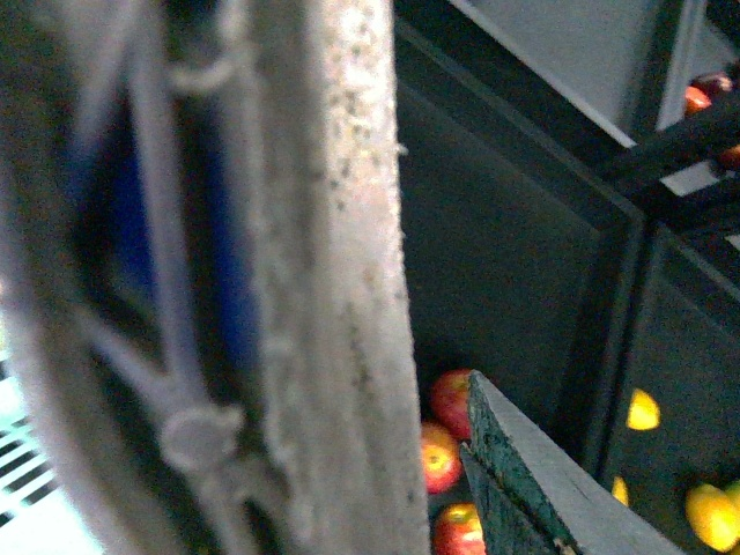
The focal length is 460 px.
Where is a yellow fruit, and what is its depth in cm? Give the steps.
Position in the image: (643, 416)
Endpoints: (641, 431), (647, 394)
Size in pixels = sqrt((647 - 641)^2 + (431 - 394)^2) = 37 px
True size ≈ 5.5 cm
Depth = focal length * true size / size in pixels = 460 * 5.5 / 37 = 68.4 cm
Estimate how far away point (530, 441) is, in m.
0.08
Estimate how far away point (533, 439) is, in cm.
7.9
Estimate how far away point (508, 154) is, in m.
0.71
